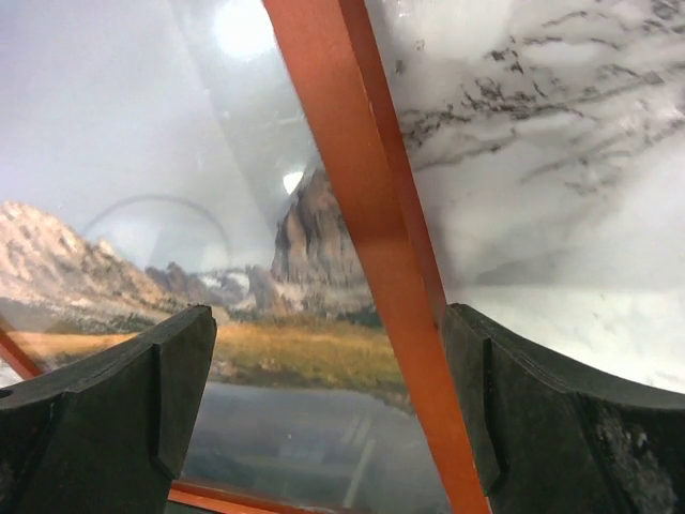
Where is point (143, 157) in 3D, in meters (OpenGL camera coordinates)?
(-0.084, 0.042, -0.174)

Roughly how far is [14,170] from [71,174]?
1.48 inches

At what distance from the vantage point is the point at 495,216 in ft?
0.461

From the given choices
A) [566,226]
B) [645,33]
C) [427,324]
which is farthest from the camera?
[427,324]

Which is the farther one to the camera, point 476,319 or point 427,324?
point 427,324

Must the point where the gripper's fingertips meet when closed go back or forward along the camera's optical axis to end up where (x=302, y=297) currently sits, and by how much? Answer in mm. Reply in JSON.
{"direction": "forward", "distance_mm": 34}

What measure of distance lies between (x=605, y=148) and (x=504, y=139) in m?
0.027

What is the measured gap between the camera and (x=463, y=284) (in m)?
0.161

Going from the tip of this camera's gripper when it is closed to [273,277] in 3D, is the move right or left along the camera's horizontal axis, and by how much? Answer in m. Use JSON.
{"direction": "left", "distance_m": 0.025}

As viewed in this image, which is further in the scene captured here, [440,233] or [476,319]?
[440,233]

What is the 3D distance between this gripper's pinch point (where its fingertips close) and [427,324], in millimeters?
38

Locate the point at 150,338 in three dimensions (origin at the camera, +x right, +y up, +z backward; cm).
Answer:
(-5.0, -2.1, -10.8)

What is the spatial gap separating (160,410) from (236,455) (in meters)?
0.216

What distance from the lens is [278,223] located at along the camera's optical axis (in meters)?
0.169

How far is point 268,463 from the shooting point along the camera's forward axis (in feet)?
0.928

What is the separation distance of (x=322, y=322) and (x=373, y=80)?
105 millimetres

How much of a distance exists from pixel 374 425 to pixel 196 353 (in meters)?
0.120

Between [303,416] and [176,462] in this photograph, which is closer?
[176,462]

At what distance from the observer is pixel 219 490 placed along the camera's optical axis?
34.0 centimetres

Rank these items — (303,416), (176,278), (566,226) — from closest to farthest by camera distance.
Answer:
1. (566,226)
2. (176,278)
3. (303,416)

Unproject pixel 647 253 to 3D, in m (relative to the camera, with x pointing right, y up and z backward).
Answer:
(0.095, 0.002, -0.131)

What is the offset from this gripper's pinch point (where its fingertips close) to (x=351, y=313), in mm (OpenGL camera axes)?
(9, -3, -28)

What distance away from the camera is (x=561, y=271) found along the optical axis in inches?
5.67

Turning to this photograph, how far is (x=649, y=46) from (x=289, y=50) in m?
0.092

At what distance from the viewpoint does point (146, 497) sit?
0.321 feet

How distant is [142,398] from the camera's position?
0.096 m

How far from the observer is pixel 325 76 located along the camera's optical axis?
0.388 feet
